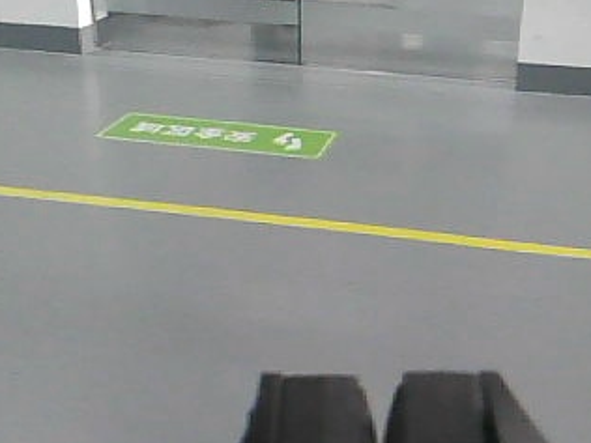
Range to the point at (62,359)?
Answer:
approximately 1791 mm
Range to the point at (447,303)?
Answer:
approximately 1953 mm
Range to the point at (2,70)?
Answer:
approximately 3613 mm
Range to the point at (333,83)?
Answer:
approximately 3451 mm
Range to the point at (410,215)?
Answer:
approximately 2359 mm
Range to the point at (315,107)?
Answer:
approximately 3175 mm
